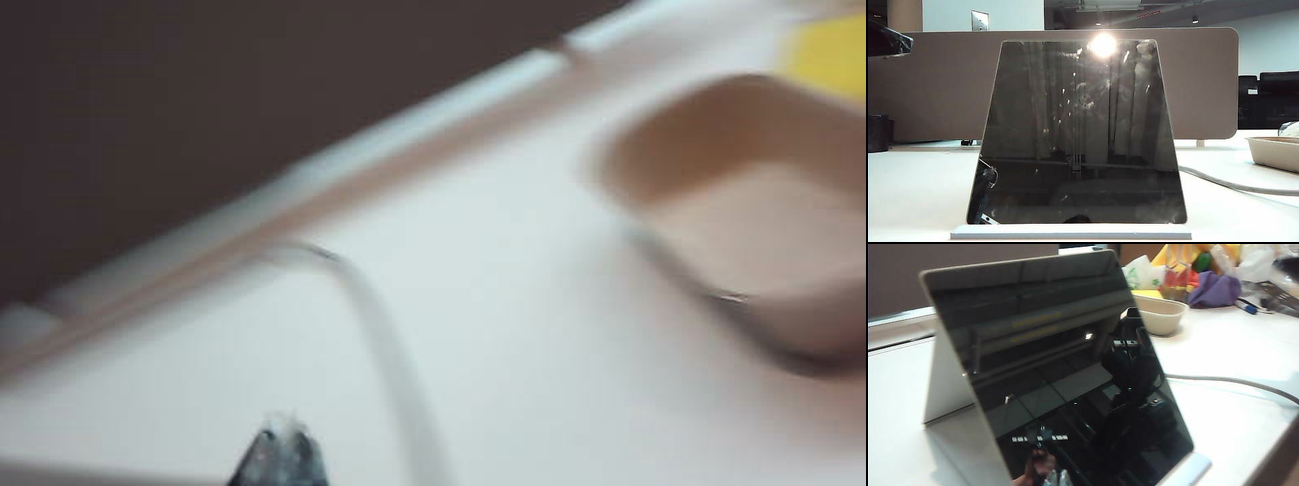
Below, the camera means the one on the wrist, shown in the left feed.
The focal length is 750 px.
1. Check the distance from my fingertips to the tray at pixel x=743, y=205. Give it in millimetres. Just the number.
348
